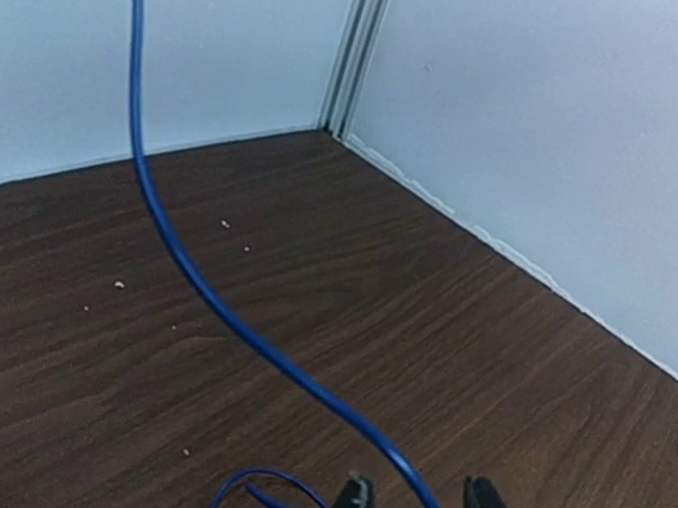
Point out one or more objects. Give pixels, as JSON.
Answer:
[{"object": "blue strand", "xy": [139, 27]}]

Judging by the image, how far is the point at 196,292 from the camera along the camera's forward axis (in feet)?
1.16

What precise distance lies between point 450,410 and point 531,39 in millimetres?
369

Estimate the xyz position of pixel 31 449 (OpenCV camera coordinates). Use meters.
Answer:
(-0.161, 0.100, 0.228)

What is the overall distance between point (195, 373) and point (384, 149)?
1.393 ft

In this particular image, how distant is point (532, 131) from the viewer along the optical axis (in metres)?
0.49

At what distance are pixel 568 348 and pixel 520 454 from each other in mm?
132

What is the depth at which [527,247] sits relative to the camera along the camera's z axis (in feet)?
1.75

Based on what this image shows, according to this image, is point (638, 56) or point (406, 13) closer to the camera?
point (638, 56)

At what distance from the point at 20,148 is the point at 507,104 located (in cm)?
47.9

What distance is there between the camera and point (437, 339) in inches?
14.71

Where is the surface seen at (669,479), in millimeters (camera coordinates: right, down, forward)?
(228, 165, 295)

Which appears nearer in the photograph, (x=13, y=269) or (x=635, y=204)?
(x=13, y=269)

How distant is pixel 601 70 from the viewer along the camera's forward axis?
0.42 m

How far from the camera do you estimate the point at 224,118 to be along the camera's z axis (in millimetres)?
563

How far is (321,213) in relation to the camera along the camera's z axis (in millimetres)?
474

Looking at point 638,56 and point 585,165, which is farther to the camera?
point 585,165

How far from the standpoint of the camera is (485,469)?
0.28 metres
